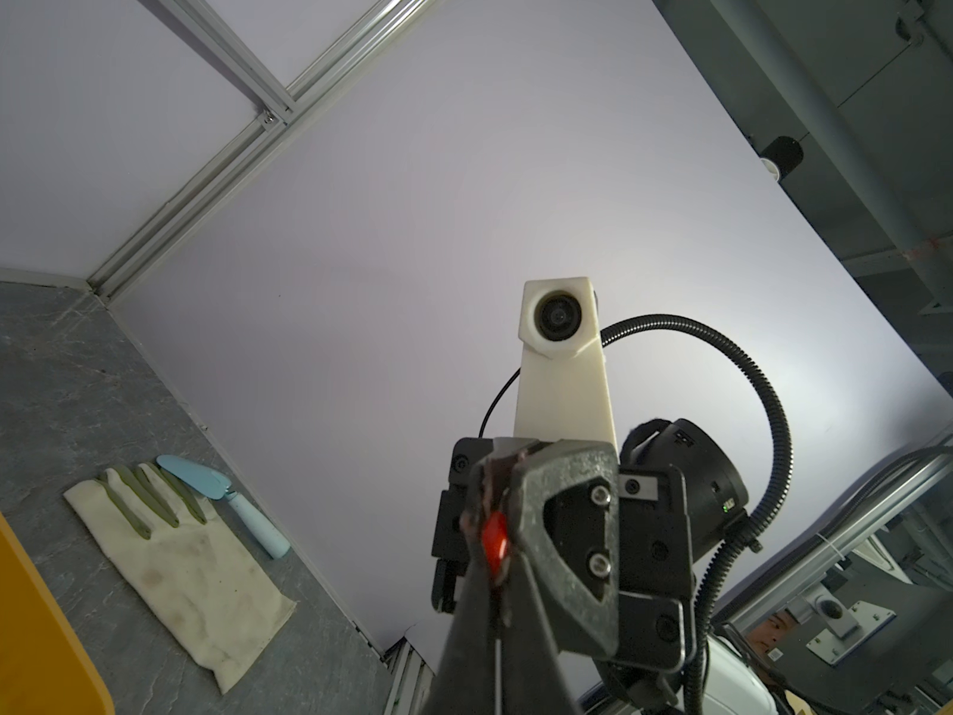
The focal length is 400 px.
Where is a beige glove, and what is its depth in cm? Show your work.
Position in the image: (195, 574)
Edges: (107, 469), (261, 652)
Span in pixels = √((261 − 107)² + (652 − 469)²) = 239 px
True span ≈ 25.3 cm
Distance from the camera = focal length × true span ÷ span in pixels = 400 × 25.3 ÷ 239 = 42.3 cm
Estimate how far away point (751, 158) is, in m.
0.65
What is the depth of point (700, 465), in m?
0.20
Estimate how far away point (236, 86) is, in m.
0.55
